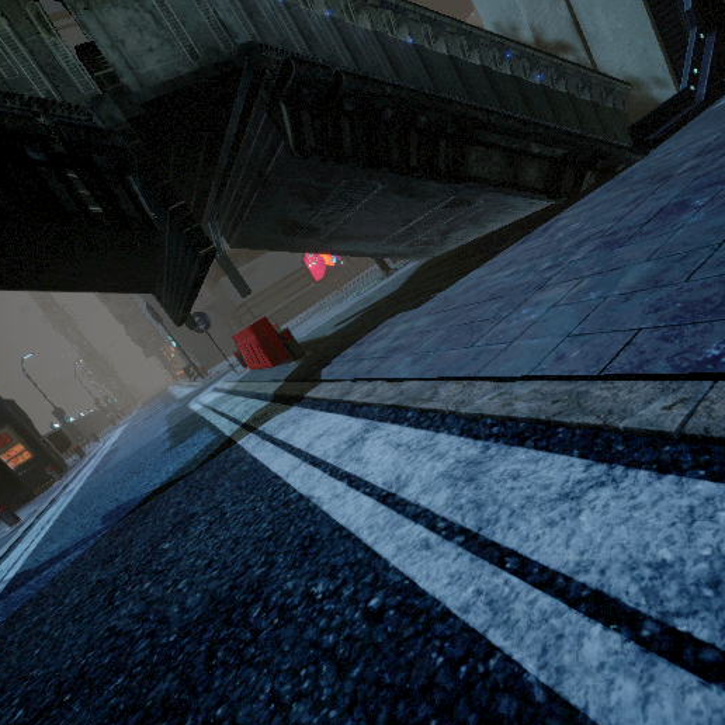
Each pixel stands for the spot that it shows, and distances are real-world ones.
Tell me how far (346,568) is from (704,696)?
1.21m

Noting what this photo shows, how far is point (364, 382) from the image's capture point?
13.1 ft

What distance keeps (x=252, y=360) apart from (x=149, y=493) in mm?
5309

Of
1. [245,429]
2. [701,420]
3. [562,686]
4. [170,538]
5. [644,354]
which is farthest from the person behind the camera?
[245,429]

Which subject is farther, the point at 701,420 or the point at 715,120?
the point at 715,120

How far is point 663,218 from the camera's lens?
3.15 m

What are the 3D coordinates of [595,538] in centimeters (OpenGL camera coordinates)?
(64, -49, -120)

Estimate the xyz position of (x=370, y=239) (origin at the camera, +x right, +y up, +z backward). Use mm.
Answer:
(168, 2315, -8545)

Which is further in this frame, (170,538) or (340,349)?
(340,349)

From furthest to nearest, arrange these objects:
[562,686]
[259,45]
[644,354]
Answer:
[259,45]
[644,354]
[562,686]

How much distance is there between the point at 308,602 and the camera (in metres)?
1.71

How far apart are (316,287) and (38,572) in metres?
20.8

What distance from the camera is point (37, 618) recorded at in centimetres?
348

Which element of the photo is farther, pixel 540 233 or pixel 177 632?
pixel 540 233

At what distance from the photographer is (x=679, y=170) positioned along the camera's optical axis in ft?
13.6

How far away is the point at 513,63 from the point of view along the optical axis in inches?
225

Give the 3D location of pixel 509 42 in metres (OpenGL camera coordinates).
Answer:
(1.83, 3.95, -5.53)

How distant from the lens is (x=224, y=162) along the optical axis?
6.11 meters

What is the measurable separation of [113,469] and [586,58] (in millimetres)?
12979

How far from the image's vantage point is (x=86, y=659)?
7.80 ft

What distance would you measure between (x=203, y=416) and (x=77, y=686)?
22.3 feet

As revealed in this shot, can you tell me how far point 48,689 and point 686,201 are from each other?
4942 millimetres

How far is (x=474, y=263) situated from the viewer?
620cm
